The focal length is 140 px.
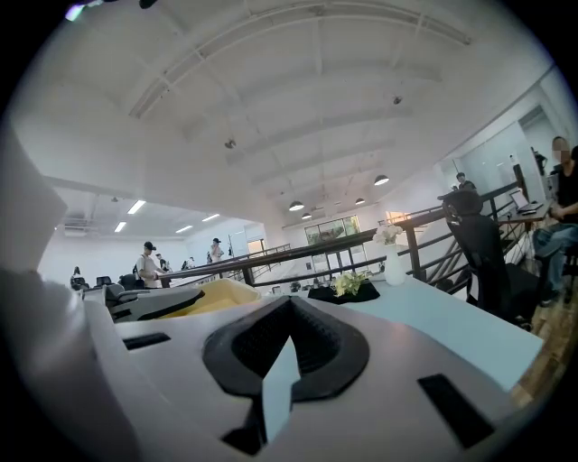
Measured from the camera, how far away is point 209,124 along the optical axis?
88.25 inches

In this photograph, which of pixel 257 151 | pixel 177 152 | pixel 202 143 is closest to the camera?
pixel 177 152

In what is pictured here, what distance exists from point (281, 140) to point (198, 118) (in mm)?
2195

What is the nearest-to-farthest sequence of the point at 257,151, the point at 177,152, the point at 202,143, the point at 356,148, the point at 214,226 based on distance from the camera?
1. the point at 177,152
2. the point at 202,143
3. the point at 257,151
4. the point at 356,148
5. the point at 214,226

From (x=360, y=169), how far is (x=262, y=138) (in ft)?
14.761

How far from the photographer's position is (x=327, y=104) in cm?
252.0

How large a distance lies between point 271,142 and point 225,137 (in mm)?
1267

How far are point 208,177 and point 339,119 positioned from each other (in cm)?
386.3

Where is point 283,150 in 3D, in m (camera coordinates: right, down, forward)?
(-0.221, -2.454, 3.885)

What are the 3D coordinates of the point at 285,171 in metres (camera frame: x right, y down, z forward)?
(-0.166, -2.163, 4.909)

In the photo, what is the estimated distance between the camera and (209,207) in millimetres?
3320

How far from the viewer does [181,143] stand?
220.2 cm

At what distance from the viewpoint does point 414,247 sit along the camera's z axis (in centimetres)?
89.4

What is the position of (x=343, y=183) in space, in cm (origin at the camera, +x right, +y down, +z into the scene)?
(259.5, -222.4, 621.4)

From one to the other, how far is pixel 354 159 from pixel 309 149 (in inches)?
81.30

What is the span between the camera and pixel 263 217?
6.219 metres

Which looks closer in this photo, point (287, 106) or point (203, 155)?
point (287, 106)

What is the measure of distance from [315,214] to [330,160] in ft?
10.065

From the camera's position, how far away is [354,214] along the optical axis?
6.768 m

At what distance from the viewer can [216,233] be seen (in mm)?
5802

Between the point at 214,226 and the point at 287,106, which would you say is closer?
the point at 287,106

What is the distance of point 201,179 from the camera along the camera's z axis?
2945mm

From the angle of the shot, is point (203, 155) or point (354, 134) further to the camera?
point (354, 134)
